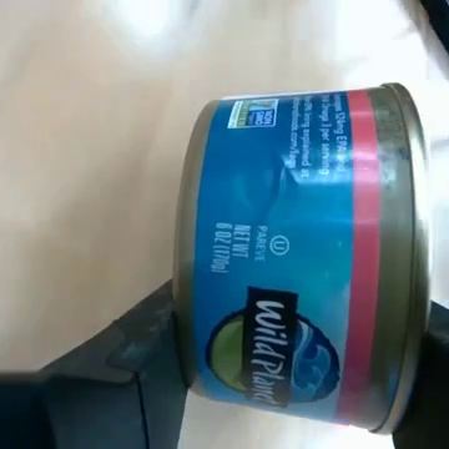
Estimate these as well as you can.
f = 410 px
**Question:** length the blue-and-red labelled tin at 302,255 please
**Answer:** Measured along its longest side, the blue-and-red labelled tin at 302,255 is about 7.3 centimeters.

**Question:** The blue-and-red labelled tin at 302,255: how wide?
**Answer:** A gripper closing on the blue-and-red labelled tin at 302,255 needs an opening of about 4.9 centimeters.

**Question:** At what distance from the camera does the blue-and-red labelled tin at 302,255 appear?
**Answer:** The estimated depth of the blue-and-red labelled tin at 302,255 from the camera is 7.9 centimeters.

